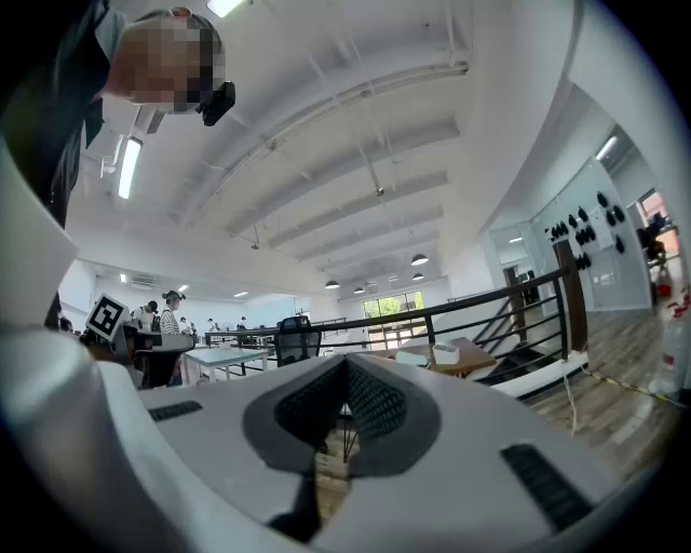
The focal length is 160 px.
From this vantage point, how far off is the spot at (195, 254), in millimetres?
The spot at (195, 254) sits about 3344 millimetres away.

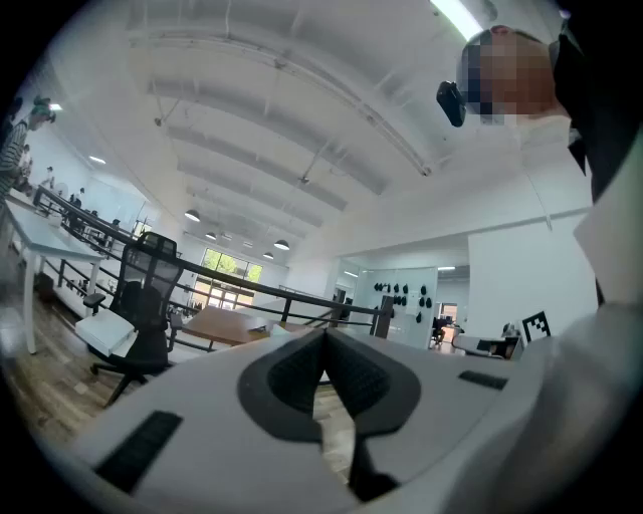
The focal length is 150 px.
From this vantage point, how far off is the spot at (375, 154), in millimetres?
The spot at (375, 154) sits about 2495 millimetres away.

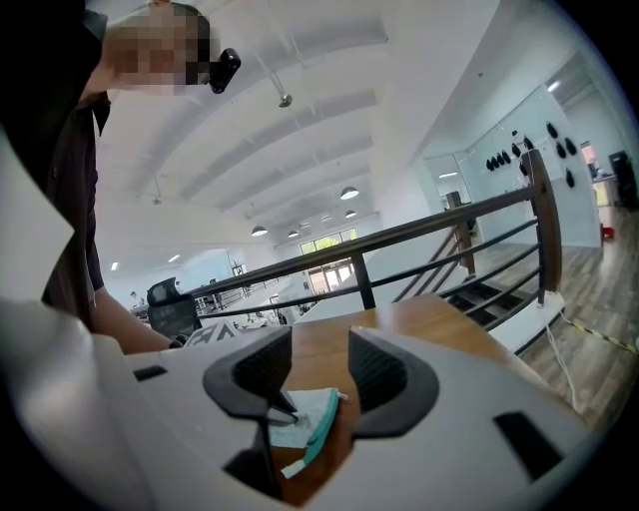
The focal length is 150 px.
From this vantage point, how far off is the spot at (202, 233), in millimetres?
The spot at (202, 233) sits about 4207 millimetres away.

